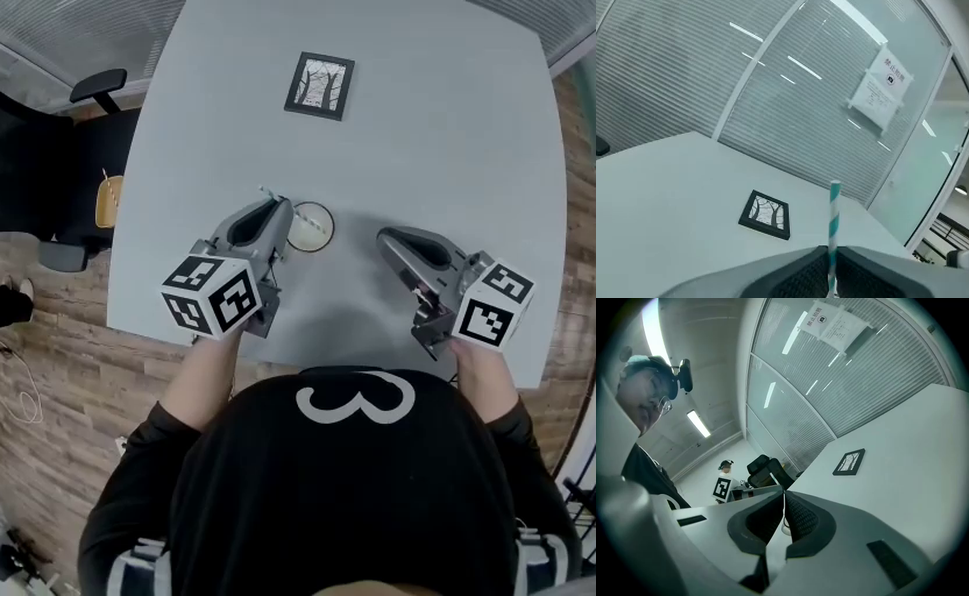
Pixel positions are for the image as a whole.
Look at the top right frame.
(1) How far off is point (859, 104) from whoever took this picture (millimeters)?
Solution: About 862 millimeters from the camera.
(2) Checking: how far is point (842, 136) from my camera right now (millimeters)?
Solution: Roughly 908 millimeters.
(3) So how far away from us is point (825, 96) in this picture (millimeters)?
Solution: Roughly 855 millimeters.
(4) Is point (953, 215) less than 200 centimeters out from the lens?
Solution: No
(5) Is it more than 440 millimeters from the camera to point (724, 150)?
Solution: Yes
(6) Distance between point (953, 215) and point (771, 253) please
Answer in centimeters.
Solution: I'd say 718.0 centimeters.
